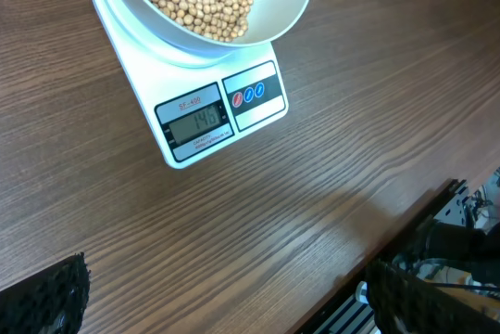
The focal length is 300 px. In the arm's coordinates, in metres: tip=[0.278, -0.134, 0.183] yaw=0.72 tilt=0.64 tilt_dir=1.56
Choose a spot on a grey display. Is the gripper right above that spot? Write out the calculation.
Grey display: at (192, 125)
Where the gripper would land: (136, 204)
Error right in the picture ~ 0.046 m
Error up in the picture ~ 0.072 m
Picture right, in the arm's axes = (cos(yaw), sin(yaw)) = (cos(0.72), sin(0.72)) = (0.752, 0.659)
Picture up, in the arm's axes = (-sin(yaw), cos(yaw)) = (-0.659, 0.752)
Move = error right * picture right + error up * picture up = 0.046 * (0.752, 0.659) + 0.072 * (-0.659, 0.752) = (-0.013, 0.084) m
Target = tip + move = (0.278, -0.134) + (-0.013, 0.084) = (0.265, -0.050) m
Distance to move = sqrt((-0.013)**2 + 0.084**2) = 0.085 m
Lined up (within 0.02 m)? 0.085 >= 0.02, so no
